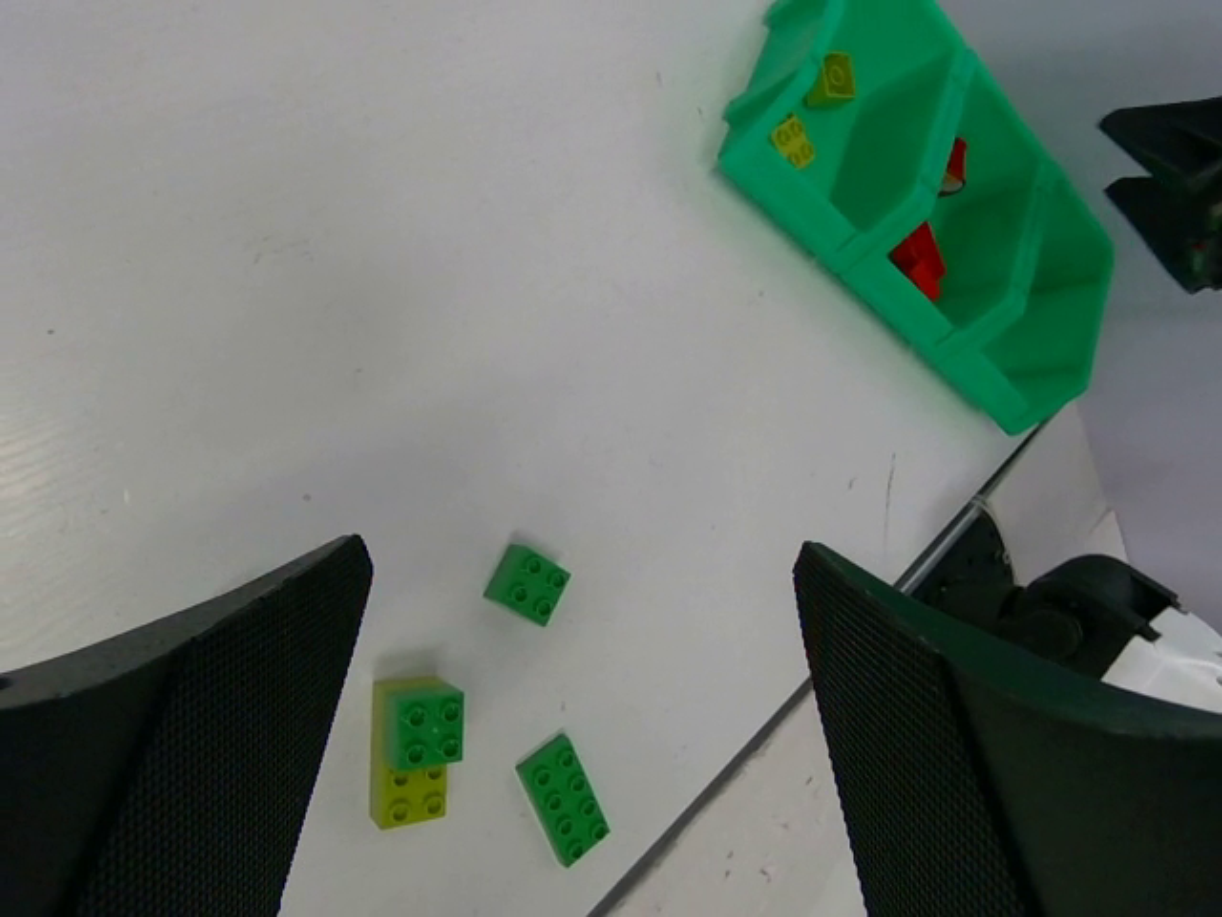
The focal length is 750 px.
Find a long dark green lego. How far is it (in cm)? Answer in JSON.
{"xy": [554, 774], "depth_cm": 39.9}
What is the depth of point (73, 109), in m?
0.298
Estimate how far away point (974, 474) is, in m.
0.639
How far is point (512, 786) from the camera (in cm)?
39.4
